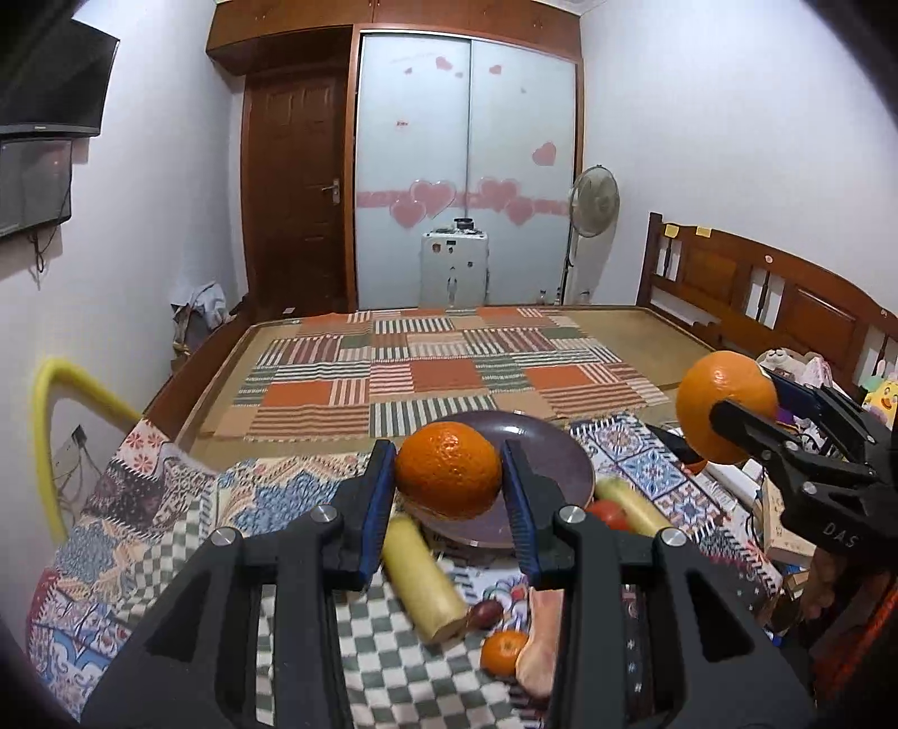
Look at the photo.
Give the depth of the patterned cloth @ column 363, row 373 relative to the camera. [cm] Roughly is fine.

Around 91 centimeters

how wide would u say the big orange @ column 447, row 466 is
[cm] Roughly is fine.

Around 3 centimeters

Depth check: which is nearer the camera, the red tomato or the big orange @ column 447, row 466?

The big orange

